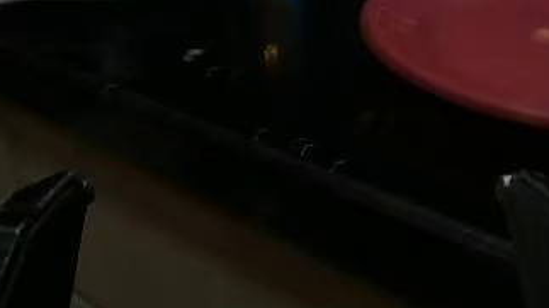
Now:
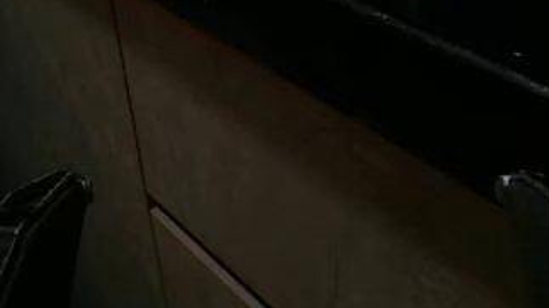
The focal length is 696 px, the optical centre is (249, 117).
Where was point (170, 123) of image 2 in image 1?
hidden
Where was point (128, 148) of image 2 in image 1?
hidden
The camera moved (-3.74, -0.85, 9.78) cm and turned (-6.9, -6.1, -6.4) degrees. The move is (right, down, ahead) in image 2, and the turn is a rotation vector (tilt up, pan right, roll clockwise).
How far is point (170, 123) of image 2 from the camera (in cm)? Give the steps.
Same point in image 1: hidden, so can't triangulate
Depth by eye ≈ 43.2 cm
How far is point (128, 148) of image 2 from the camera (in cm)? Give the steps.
Same point in image 1: hidden, so can't triangulate
Depth by eye ≈ 51.0 cm
